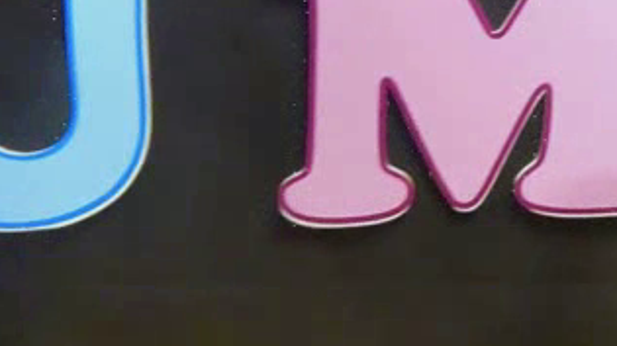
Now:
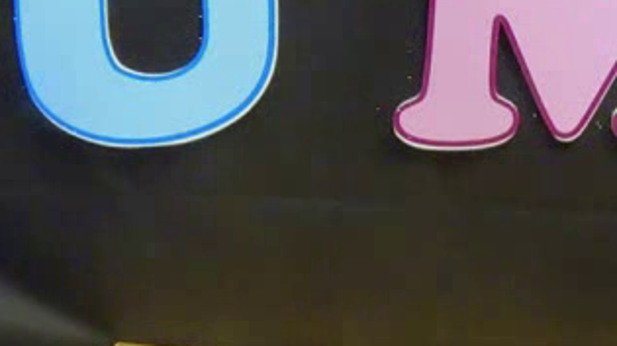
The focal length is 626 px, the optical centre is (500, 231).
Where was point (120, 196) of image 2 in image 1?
[6, 280]
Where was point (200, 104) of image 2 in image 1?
[76, 184]
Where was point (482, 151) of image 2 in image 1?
[375, 227]
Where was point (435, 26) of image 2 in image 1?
[318, 91]
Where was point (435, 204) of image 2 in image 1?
[331, 282]
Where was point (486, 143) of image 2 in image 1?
[379, 218]
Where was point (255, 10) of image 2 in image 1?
[126, 79]
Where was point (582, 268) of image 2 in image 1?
[493, 338]
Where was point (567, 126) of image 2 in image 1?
[465, 195]
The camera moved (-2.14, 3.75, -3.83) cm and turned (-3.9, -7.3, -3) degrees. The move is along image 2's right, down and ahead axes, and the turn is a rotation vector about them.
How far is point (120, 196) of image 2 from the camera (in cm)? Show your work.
In image 1: (6, 280)
Lens distortion: too large to triangulate
Depth ≈ 58.3 cm
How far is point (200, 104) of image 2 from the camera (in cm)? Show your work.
In image 1: (76, 184)
Lens distortion: too large to triangulate
Depth ≈ 52.9 cm
